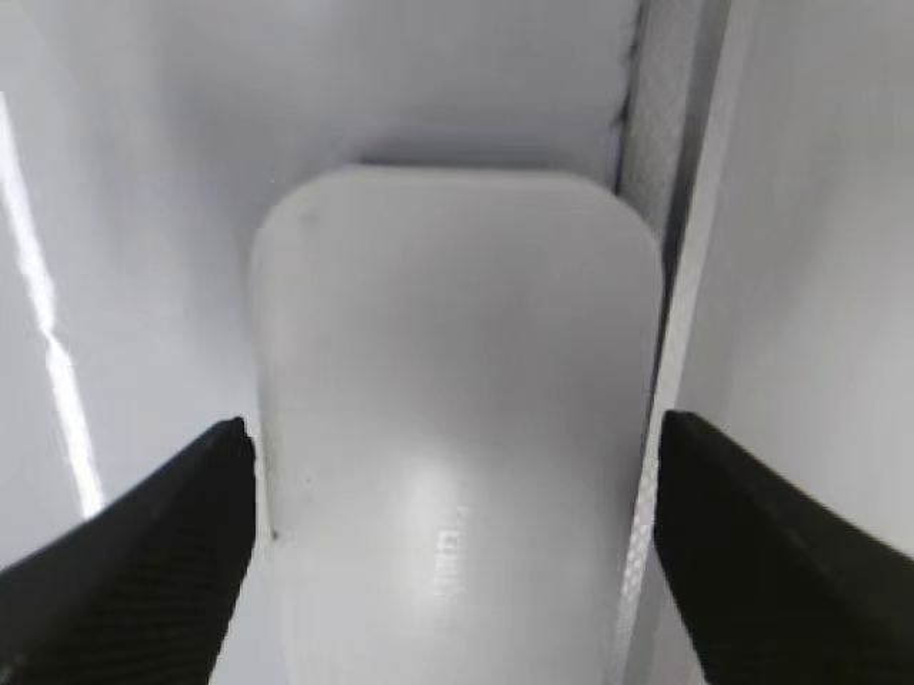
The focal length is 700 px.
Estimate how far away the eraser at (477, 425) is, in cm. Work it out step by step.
Actual size: about 6.5 cm
Edge pixels: (262, 425), (643, 425)
Size in the image = 643 - 262 = 381 px
Distance from the camera = focal length * actual size / size in the image = 700 * 6.5 / 381 = 11.9 cm
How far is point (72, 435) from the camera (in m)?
0.158
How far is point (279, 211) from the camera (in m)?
0.105
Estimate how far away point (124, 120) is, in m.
0.129
